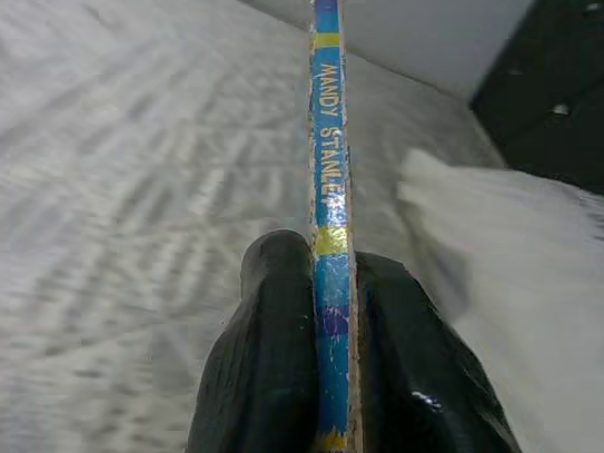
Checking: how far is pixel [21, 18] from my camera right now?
0.663 metres.

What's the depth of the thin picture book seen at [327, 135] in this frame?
0.099 metres.

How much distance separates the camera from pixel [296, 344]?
0.061 metres.

